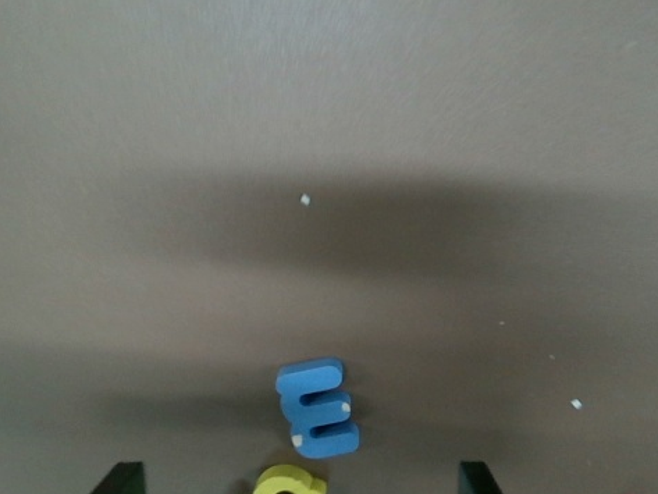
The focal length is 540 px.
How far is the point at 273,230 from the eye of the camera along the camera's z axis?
0.185m

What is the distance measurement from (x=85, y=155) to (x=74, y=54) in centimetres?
3.1

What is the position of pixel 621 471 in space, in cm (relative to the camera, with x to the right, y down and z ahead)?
(11.5, 8.8, 20.4)

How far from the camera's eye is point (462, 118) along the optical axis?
0.175 meters

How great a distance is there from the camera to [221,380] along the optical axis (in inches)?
7.85

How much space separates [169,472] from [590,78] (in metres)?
0.208

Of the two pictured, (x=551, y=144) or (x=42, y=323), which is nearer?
(x=551, y=144)

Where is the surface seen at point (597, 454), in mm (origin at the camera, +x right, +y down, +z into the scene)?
(104, 80, 203)

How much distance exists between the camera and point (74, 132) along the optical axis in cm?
18.0

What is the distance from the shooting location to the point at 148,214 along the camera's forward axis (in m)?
0.185

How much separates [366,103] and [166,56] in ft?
0.213

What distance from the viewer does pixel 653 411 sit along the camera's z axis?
198mm

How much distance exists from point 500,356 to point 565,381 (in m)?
0.027

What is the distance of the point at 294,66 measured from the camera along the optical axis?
0.172 metres

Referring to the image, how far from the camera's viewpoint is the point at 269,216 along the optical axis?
0.184 metres

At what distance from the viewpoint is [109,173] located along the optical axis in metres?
0.182

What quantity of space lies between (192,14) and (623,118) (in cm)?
14.1

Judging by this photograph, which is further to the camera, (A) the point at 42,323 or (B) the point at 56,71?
(A) the point at 42,323

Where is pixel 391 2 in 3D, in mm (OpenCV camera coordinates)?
(19, -75, 167)

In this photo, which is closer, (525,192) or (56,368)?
(525,192)

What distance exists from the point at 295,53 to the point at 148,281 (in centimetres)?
9.3
